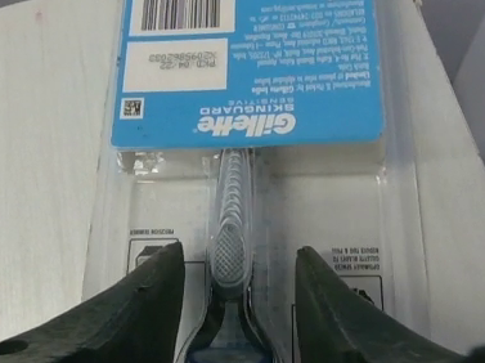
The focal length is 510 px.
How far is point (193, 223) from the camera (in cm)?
15.4
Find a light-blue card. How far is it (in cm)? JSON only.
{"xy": [252, 57], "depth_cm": 14.8}
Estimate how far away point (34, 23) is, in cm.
19.3
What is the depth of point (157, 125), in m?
0.14
